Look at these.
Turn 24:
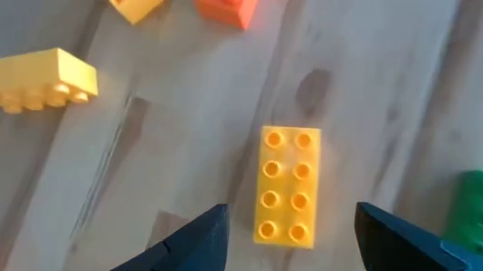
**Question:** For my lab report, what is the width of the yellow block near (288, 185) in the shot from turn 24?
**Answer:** 0.03 meters

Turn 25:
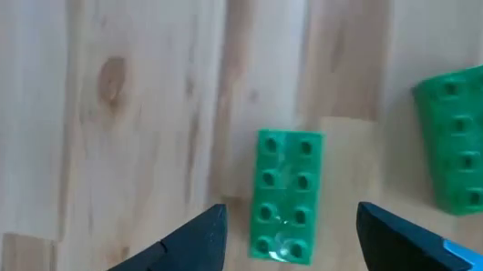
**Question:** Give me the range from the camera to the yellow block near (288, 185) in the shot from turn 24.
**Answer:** 0.16 meters

